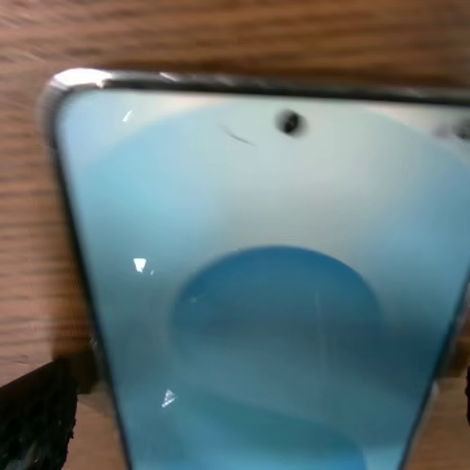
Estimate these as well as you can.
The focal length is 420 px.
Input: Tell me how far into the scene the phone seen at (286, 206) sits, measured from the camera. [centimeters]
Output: 6.9 centimetres
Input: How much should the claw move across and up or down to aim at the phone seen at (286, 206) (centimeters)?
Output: 0.2 centimetres right / 4.6 centimetres up
